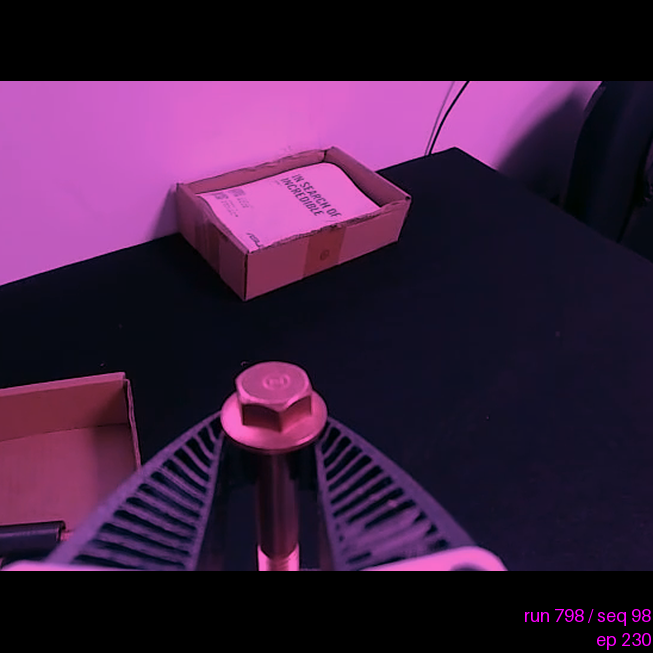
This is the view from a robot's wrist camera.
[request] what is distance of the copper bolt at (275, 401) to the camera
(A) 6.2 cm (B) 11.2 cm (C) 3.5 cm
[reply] B
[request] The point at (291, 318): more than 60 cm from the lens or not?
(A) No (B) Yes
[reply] A
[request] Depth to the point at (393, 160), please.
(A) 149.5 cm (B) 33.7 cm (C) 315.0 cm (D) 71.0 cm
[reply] D
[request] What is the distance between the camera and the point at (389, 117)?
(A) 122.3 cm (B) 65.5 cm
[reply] B
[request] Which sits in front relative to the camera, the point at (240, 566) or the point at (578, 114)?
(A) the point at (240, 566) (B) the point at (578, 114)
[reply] A
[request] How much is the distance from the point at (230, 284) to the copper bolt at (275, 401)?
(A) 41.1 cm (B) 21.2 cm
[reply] A
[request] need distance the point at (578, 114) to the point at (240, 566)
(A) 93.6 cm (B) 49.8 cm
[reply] A
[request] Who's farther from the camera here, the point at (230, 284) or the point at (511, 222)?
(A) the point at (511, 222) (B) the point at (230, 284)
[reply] A
